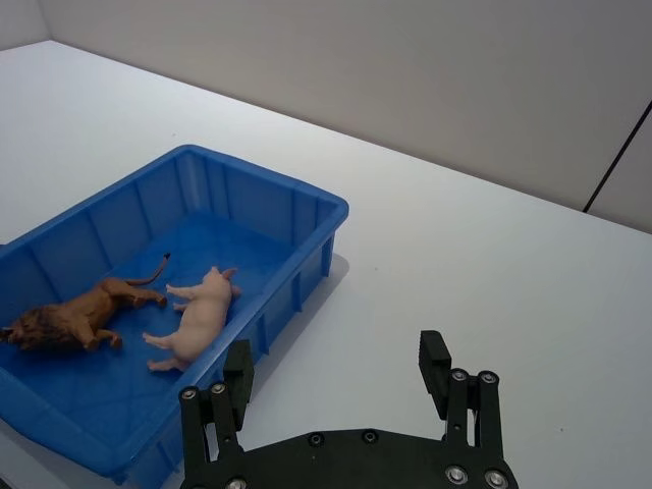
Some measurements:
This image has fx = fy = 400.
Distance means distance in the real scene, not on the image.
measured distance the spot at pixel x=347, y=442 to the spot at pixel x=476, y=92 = 17.9 in
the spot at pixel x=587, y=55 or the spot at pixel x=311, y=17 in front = The spot at pixel x=587, y=55
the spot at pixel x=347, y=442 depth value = 4.3 in
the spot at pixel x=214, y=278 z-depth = 12.5 in
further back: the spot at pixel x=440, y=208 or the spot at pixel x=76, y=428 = The spot at pixel x=440, y=208
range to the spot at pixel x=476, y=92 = 18.2 in
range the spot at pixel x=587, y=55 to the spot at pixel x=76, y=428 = 20.0 in
